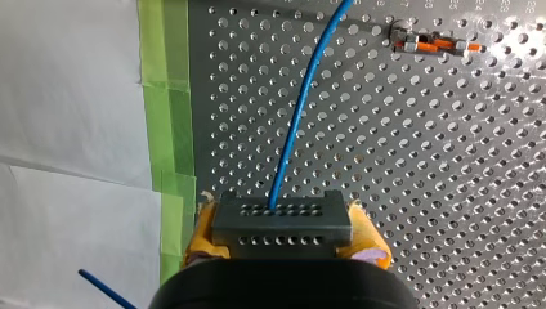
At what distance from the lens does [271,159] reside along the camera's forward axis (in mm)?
405

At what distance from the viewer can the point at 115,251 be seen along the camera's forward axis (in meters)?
0.485

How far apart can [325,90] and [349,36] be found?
0.052m

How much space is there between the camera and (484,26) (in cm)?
32.8

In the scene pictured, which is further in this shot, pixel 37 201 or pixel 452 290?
pixel 37 201

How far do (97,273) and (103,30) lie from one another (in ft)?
1.004

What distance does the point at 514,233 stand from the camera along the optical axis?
1.277ft

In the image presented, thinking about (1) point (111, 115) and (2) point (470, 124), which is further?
(1) point (111, 115)

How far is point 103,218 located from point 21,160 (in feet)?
0.396

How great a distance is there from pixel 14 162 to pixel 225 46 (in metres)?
0.307

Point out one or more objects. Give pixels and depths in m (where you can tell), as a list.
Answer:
- grey connector block (281, 216)
- blue cable (299, 110)
- orange clip (437, 44): 0.194 m

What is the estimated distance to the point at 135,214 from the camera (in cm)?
45.6

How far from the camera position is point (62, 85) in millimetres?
413

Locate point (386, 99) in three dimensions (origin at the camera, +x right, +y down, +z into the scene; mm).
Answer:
(105, -61, 363)

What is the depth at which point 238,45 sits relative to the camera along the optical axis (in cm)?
36.6

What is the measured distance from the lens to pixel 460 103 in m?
0.354

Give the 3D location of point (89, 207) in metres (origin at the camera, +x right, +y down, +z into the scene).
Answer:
(-0.222, 0.051, 0.466)
